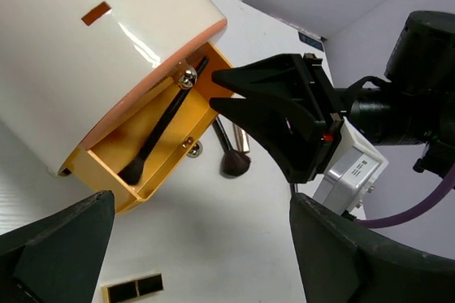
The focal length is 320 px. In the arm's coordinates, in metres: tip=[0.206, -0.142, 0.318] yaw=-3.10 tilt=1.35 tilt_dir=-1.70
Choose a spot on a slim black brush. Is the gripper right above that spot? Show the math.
Slim black brush: pixel (150, 140)
Going straight down, the gripper lands at: (52, 259)
Offset right in the picture ≈ 0.056 m
Offset up in the picture ≈ 0.126 m
Picture right, in the arm's axes = (cos(yaw), sin(yaw)) = (cos(-3.10), sin(-3.10)) = (-0.999, -0.042)
Picture up, in the arm's axes = (-sin(yaw), cos(yaw)) = (0.042, -0.999)
Move = offset right × picture right + offset up × picture up = 0.056 × (-0.999, -0.042) + 0.126 × (0.042, -0.999) = (-0.051, -0.128) m
Goal = tip + move = (0.206, -0.142) + (-0.051, -0.128) = (0.155, -0.270) m
Distance to move = √((-0.051)² + (-0.128)²) = 0.138 m
Lined up (within 0.02 m)? 0.138 ≥ 0.02, so no
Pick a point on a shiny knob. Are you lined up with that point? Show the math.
Shiny knob: pixel (188, 75)
Going straight down, the gripper lands at: (52, 259)
Offset right in the picture ≈ 0.041 m
Offset up in the picture ≈ 0.146 m
Picture right, in the arm's axes = (cos(yaw), sin(yaw)) = (cos(-3.10), sin(-3.10)) = (-0.999, -0.042)
Picture up, in the arm's axes = (-sin(yaw), cos(yaw)) = (0.042, -0.999)
Move = offset right × picture right + offset up × picture up = 0.041 × (-0.999, -0.042) + 0.146 × (0.042, -0.999) = (-0.035, -0.148) m
Goal = tip + move = (0.206, -0.142) + (-0.035, -0.148) = (0.171, -0.290) m
Distance to move = √((-0.035)² + (-0.148)²) = 0.152 m
Lined up (within 0.02 m)? 0.152 ≥ 0.02, so no
